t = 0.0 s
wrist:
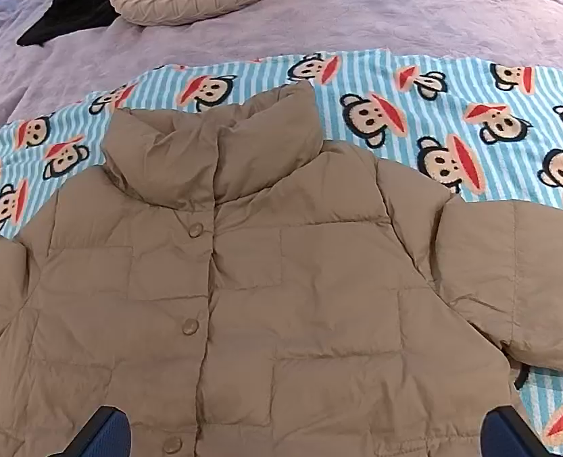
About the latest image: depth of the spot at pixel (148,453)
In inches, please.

10.6

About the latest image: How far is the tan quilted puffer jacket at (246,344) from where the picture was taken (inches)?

12.7

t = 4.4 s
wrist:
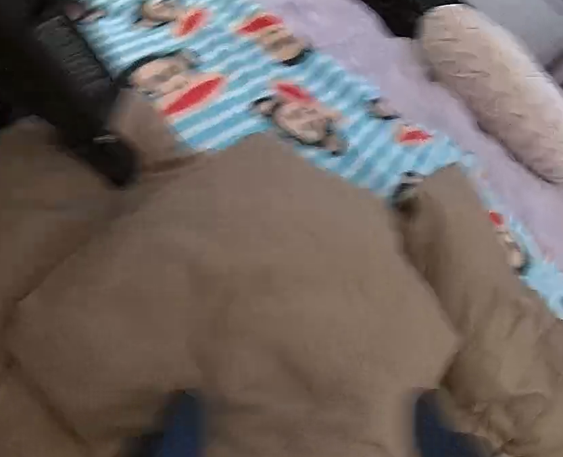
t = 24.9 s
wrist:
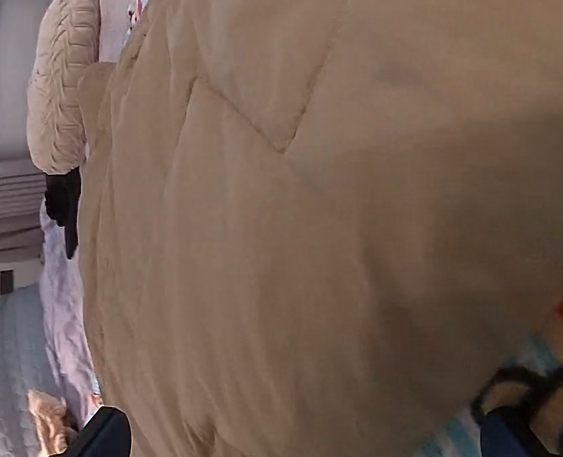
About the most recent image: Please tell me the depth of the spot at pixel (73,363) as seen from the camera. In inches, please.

43.5

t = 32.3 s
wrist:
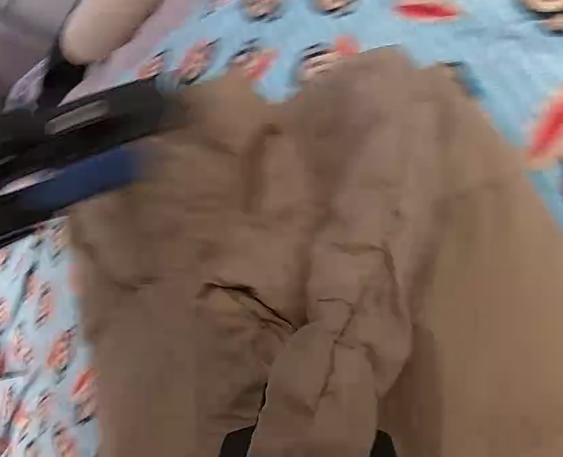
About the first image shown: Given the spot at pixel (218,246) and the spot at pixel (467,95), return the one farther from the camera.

spot at pixel (467,95)

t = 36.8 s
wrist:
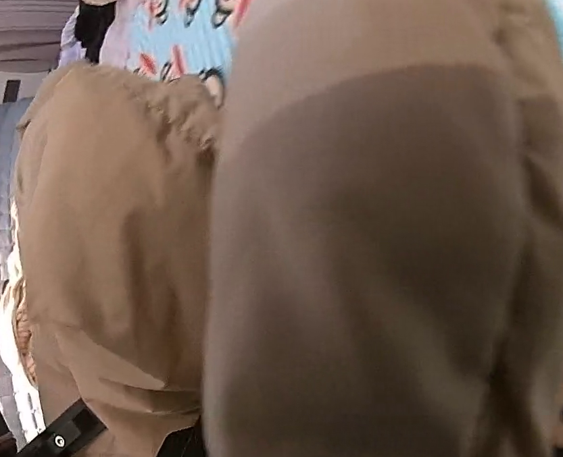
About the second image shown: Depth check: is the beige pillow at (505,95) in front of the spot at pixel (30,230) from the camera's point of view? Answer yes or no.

no

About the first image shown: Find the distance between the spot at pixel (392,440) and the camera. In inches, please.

10.1

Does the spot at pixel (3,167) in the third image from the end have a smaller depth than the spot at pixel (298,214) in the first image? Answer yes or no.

no

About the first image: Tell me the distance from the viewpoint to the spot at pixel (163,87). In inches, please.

21.6

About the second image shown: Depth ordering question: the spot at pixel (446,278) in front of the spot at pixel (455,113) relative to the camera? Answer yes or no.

yes

